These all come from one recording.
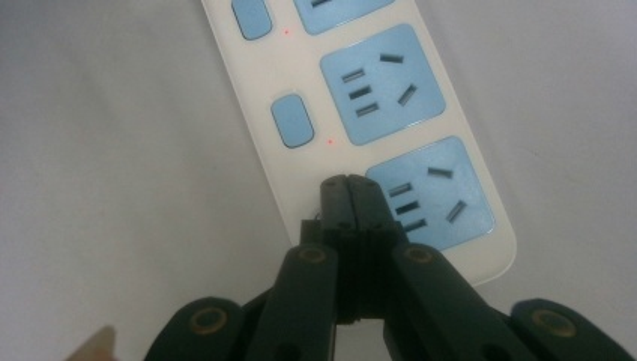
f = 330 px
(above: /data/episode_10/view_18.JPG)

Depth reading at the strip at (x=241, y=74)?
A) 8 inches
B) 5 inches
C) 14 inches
B) 5 inches
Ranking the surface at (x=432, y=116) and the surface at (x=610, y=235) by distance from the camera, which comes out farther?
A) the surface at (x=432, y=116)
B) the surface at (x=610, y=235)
B) the surface at (x=610, y=235)
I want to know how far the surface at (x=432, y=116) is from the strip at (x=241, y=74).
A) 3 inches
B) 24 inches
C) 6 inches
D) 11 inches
A) 3 inches
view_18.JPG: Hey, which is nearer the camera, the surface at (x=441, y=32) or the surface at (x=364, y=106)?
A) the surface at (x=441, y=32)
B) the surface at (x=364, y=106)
B) the surface at (x=364, y=106)
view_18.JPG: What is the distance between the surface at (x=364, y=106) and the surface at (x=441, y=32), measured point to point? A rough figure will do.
2 inches
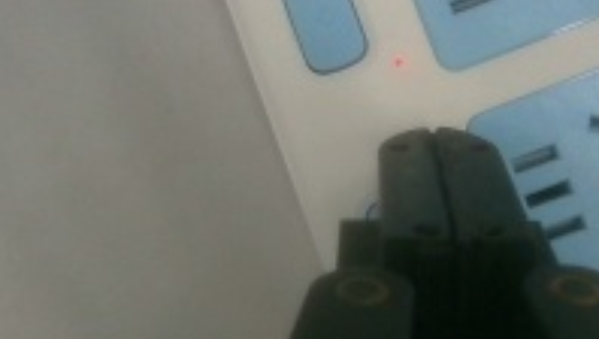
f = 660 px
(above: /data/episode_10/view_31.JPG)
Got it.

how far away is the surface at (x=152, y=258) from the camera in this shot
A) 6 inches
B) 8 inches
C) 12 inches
A) 6 inches
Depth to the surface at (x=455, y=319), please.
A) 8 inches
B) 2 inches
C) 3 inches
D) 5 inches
C) 3 inches
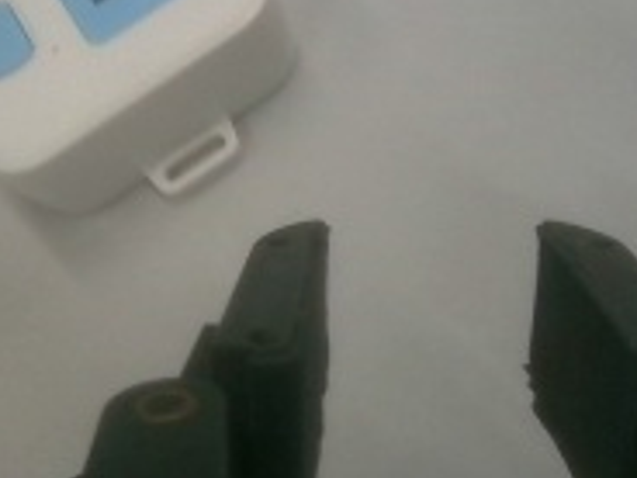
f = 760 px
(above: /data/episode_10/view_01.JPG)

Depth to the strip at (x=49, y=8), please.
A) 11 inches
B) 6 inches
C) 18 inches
B) 6 inches
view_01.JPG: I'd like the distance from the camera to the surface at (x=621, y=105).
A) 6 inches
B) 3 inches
A) 6 inches
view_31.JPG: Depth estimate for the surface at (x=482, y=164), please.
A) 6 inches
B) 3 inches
B) 3 inches
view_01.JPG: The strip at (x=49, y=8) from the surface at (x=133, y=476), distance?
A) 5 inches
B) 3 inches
A) 5 inches
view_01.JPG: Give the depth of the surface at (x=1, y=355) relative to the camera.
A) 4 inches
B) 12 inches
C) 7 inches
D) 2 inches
C) 7 inches
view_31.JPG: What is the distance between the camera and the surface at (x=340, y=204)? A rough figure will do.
5 inches
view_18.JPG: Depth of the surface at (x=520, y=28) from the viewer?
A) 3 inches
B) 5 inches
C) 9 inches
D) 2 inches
B) 5 inches
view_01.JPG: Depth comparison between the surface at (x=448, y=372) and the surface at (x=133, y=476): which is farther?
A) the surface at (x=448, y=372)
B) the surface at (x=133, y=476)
A) the surface at (x=448, y=372)
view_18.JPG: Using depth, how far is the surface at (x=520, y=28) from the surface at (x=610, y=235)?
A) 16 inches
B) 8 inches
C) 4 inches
C) 4 inches
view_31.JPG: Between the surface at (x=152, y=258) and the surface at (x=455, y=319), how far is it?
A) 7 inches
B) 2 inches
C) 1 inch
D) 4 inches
D) 4 inches
